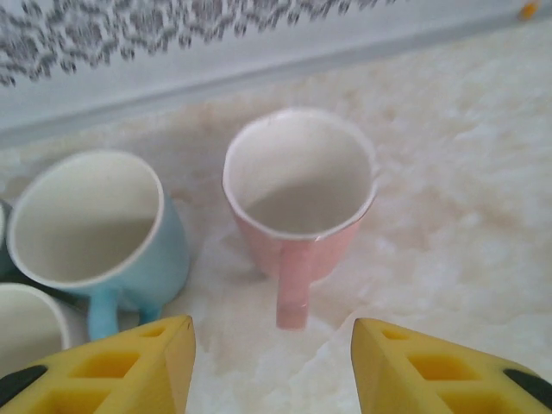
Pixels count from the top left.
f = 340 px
If the pink mug at pixel (299, 180) were picked up and set down at the light blue mug at pixel (97, 232), it would have traveled across the image to the left.
As seen in the photo, from the gripper the white ceramic mug at pixel (39, 327) is off to the left.
Vertical direction of the light blue mug at pixel (97, 232) from the white ceramic mug at pixel (39, 327) in the frame: up
The vertical direction in the picture that takes the white ceramic mug at pixel (39, 327) to the pink mug at pixel (299, 180) is up.
